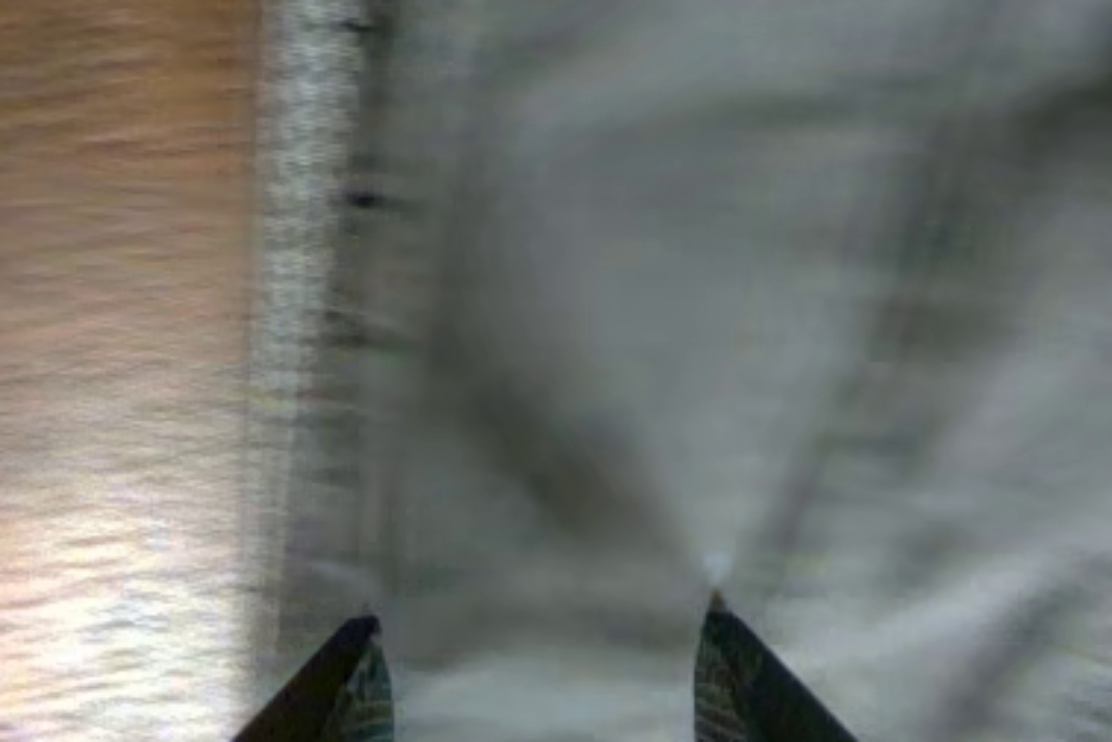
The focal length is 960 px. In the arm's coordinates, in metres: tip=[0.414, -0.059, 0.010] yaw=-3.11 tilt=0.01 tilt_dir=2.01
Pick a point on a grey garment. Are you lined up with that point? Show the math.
Grey garment: at (916, 263)
Going straight down, the gripper lands at: (543, 522)
Offset right in the picture ~ 0.041 m
Offset up in the picture ~ 0.033 m
Picture right, in the arm's axes = (cos(yaw), sin(yaw)) = (cos(-3.11), sin(-3.11)) = (-1.000, -0.032)
Picture up, in the arm's axes = (-sin(yaw), cos(yaw)) = (0.032, -1.000)
Move = offset right * picture right + offset up * picture up = 0.041 * (-1.000, -0.032) + 0.033 * (0.032, -1.000) = (-0.040, -0.034) m
Target = tip + move = (0.414, -0.059) + (-0.040, -0.034) = (0.374, -0.093) m
Distance to move = sqrt((-0.040)**2 + (-0.034)**2) = 0.052 m
Lined up (within 0.02 m)? 0.052 >= 0.02, so no
